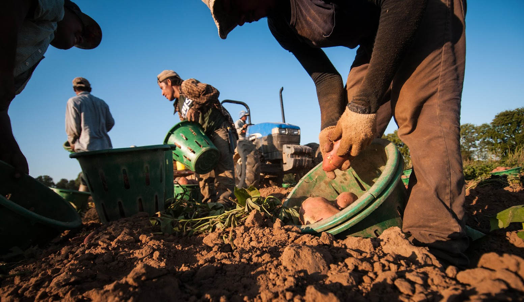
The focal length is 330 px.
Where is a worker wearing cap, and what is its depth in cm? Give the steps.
Location: (212, 125)
Endpoints: (172, 71), (230, 203)
Apparent size = sqrt((230 - 172)^2 + (203 - 71)^2) = 144 px
True size ≈ 128.8 cm
Depth = focal length * true size / apparent size = 330 * 128.8 / 144 = 295.2 cm
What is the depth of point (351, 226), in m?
1.13
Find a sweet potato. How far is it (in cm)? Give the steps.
Location: (316, 210)
Endpoints: (298, 214), (334, 206)
Apparent size = sqrt((334 - 298)^2 + (214 - 206)^2) = 37 px
True size ≈ 14.3 cm
Depth = focal length * true size / apparent size = 330 * 14.3 / 37 = 127.5 cm
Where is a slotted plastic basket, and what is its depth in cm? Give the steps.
Location: (128, 179)
Endpoints: (86, 180), (172, 177)
Apparent size = sqrt((172 - 86)^2 + (180 - 177)^2) = 86 px
True size ≈ 42.6 cm
Depth = focal length * true size / apparent size = 330 * 42.6 / 86 = 163.5 cm
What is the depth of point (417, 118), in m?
1.17
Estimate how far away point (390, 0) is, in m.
1.04
